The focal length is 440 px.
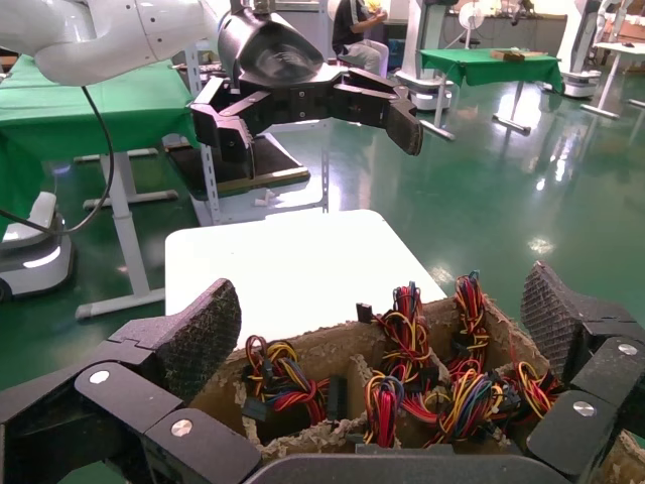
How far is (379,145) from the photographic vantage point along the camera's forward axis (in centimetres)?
329.7

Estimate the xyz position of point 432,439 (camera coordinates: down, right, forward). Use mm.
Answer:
(190, 106, 414)

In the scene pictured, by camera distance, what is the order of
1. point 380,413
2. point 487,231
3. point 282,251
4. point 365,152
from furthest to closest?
point 365,152, point 487,231, point 282,251, point 380,413

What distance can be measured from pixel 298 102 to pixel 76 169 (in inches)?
119.21

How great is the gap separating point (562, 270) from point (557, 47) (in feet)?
11.814

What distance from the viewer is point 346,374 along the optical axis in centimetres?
48.0

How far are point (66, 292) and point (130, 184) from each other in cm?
79.2

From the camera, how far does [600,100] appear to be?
4.168 metres

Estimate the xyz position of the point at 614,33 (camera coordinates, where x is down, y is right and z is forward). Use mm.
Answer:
(-2016, 2820, 4067)

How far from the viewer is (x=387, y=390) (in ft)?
1.234

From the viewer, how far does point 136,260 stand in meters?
1.585

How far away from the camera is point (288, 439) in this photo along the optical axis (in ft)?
1.264

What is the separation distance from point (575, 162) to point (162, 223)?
270.7cm

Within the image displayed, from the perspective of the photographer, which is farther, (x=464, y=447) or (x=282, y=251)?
(x=282, y=251)

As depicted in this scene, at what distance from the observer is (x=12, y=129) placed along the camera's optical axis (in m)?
1.292

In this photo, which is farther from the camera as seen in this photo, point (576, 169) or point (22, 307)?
point (576, 169)

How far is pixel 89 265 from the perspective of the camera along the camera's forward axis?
6.487 feet

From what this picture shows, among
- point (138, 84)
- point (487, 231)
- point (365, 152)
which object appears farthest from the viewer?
point (365, 152)

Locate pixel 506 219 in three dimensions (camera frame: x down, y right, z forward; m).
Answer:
(-0.125, 1.010, 2.355)

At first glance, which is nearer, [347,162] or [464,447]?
[464,447]

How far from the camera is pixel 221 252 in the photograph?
1018 millimetres

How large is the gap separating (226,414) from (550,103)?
4.614 meters

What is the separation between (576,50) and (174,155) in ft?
13.769
